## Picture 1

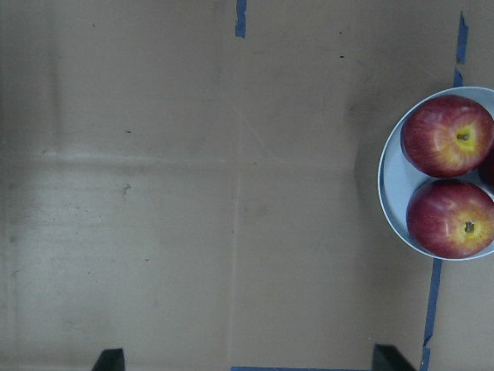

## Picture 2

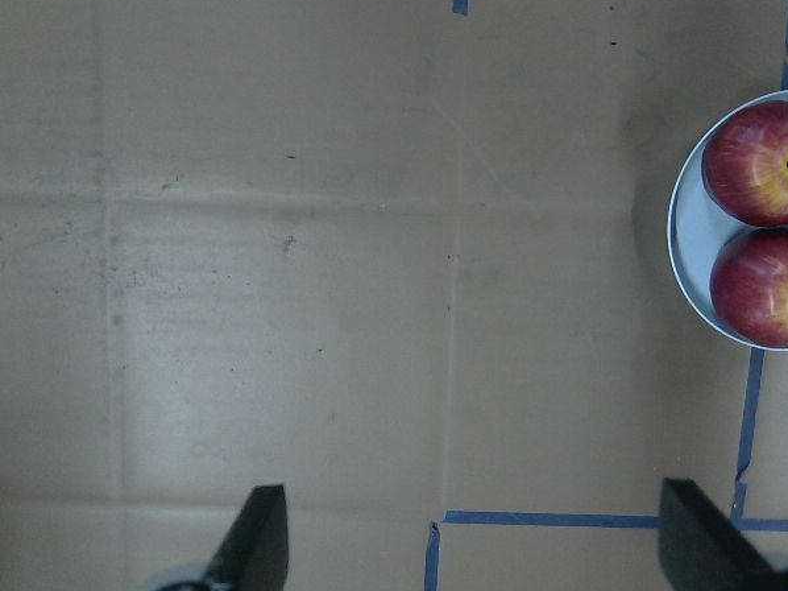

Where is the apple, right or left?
Right.
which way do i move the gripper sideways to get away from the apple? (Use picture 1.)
Left.
